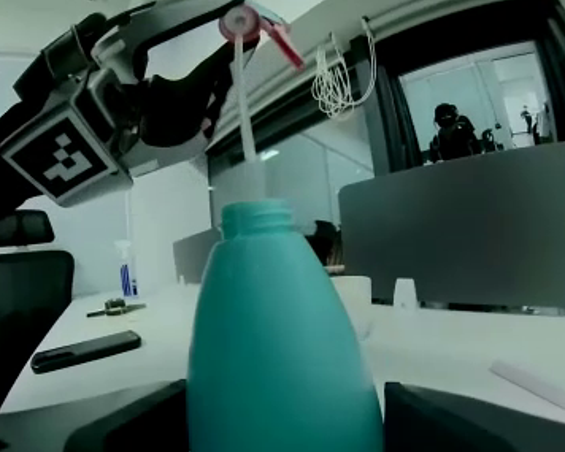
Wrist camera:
1. Tell me if the bottle at column 284, row 381 is nearer to the camera than 34 millimeters.
nope
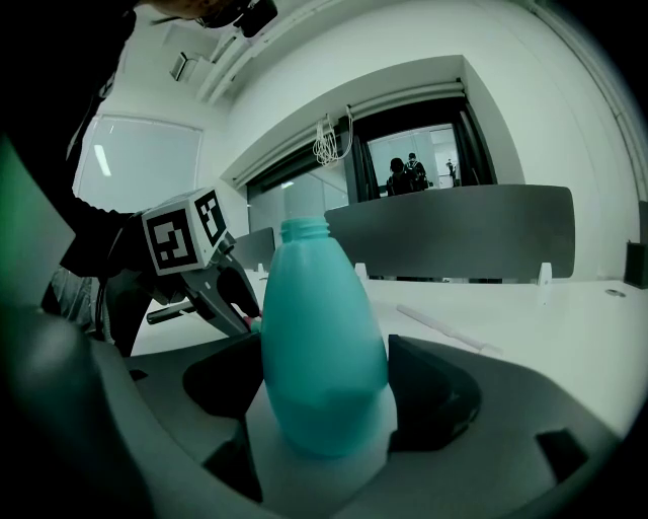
2. Tell me if the bottle at column 322, row 304 is nearer to the camera than 100 millimeters.
yep
